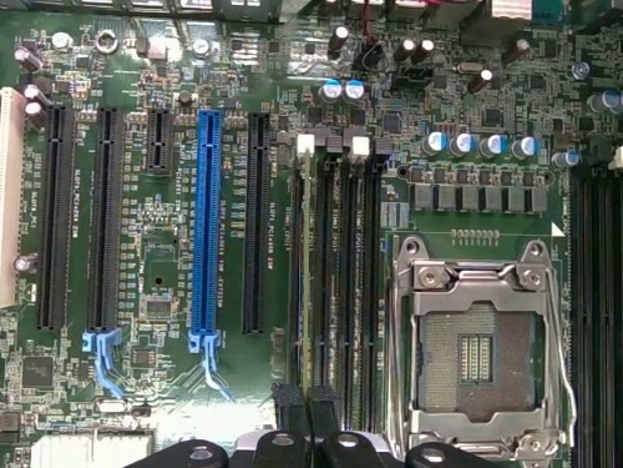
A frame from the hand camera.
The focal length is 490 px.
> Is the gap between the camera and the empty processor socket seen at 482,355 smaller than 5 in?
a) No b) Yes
a) No
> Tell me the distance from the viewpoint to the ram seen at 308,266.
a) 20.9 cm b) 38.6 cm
a) 20.9 cm
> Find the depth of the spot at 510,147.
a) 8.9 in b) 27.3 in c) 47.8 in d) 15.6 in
a) 8.9 in
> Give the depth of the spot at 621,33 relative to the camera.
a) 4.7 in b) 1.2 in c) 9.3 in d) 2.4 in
c) 9.3 in
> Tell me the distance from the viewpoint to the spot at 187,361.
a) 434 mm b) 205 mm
b) 205 mm
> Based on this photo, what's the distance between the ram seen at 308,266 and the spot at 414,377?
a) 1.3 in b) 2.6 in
b) 2.6 in
